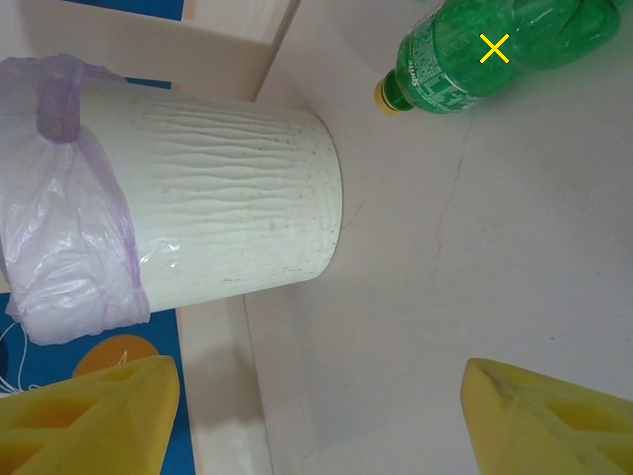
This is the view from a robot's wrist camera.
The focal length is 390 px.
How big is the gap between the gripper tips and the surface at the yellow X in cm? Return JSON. {"answer_cm": 18}
